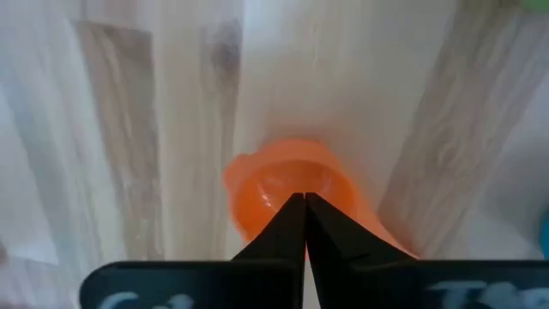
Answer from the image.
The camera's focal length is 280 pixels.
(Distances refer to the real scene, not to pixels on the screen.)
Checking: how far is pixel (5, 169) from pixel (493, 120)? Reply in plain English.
Roughly 28.8 cm in a straight line.
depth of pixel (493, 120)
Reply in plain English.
It's 13.1 cm away.
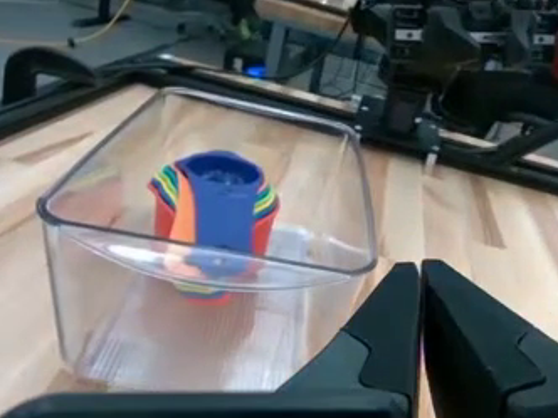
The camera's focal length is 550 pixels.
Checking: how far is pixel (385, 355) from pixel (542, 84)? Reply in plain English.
Roughly 225.0 cm in a straight line.
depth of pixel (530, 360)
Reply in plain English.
It's 6.1 cm away.
